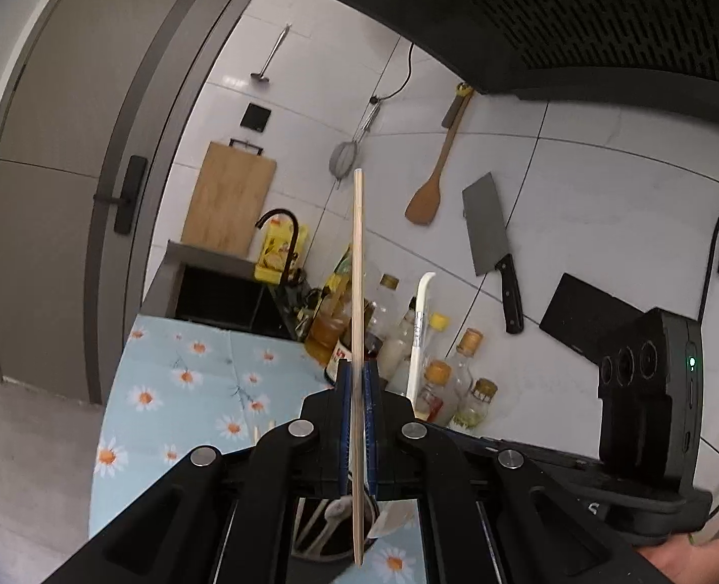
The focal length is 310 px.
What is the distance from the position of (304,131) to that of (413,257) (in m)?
0.681

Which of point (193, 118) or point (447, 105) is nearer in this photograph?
point (447, 105)

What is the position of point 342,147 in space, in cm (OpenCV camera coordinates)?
(-5.8, -49.0, 98.2)

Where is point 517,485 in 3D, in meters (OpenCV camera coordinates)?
(0.037, 0.045, 0.056)

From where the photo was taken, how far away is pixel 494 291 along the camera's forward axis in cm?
48.4

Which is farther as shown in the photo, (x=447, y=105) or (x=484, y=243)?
(x=447, y=105)

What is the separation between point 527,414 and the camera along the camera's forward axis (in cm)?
38.3

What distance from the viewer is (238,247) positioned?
106.7 centimetres

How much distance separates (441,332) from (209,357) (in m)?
0.445

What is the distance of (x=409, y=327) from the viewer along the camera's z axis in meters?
0.568

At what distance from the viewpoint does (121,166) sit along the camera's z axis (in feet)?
2.563

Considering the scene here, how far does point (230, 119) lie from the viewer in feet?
2.894

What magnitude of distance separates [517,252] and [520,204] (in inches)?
3.39

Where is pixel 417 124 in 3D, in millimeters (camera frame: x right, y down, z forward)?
(159, -463, 762)

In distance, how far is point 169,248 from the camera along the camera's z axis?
0.948 metres

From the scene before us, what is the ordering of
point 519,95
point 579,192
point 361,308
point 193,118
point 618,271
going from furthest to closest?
point 193,118 → point 519,95 → point 579,192 → point 618,271 → point 361,308

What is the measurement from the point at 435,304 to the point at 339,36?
1060mm

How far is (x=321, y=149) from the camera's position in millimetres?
1065

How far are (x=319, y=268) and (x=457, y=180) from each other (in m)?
0.612

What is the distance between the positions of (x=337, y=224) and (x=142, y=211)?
0.711m

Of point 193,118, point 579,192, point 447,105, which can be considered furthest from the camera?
point 193,118

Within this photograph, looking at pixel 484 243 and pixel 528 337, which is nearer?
pixel 528 337

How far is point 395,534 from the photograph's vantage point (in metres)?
0.328
